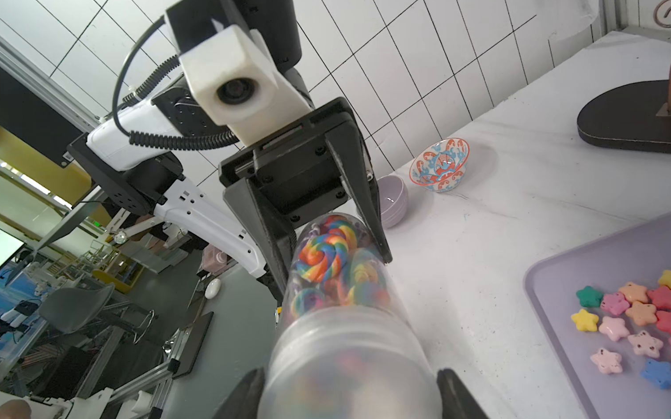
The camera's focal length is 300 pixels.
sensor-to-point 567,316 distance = 33 centimeters
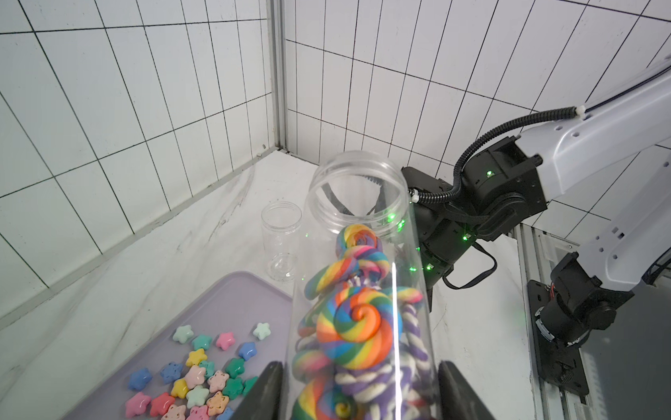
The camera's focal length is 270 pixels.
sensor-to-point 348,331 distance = 7 centimeters
